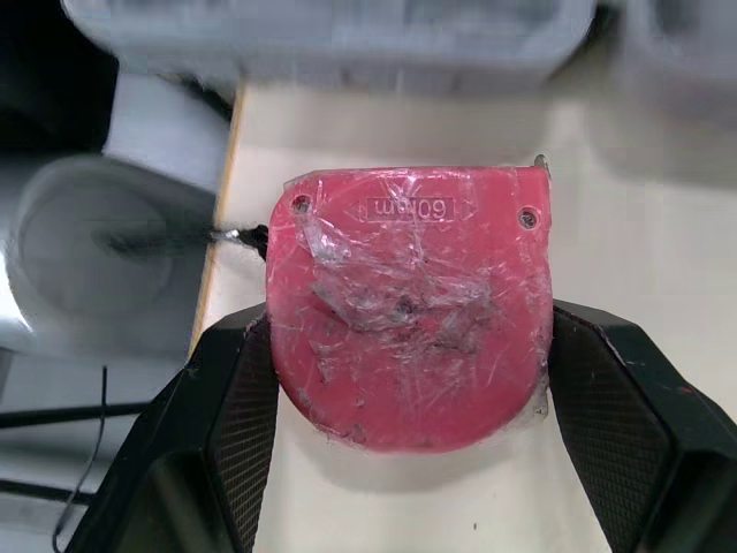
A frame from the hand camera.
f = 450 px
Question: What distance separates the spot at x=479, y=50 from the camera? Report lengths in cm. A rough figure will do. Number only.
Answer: 9

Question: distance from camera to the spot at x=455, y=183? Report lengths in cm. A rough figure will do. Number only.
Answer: 9

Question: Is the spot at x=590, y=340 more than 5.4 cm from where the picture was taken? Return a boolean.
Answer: True

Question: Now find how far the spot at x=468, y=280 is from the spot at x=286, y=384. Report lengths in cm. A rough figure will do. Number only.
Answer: 4

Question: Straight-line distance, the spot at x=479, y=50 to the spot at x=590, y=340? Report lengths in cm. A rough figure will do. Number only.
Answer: 6

